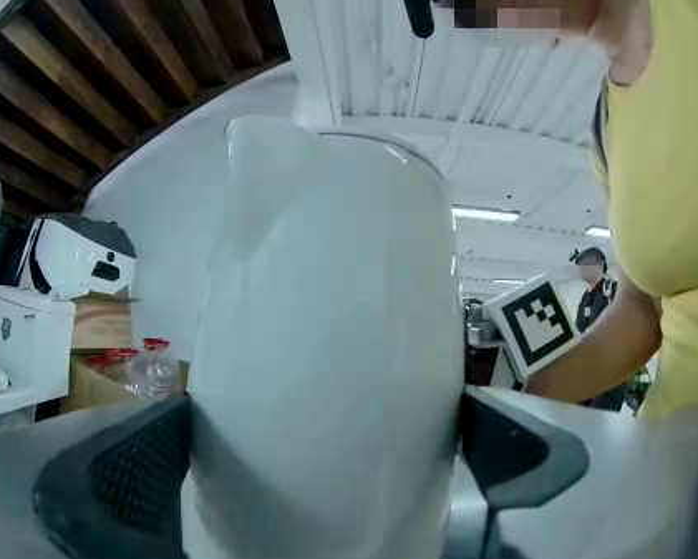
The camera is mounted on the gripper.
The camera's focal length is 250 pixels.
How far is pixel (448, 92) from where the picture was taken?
1.68 m
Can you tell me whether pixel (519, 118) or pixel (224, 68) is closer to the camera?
pixel (224, 68)
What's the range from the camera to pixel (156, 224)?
1.28 m
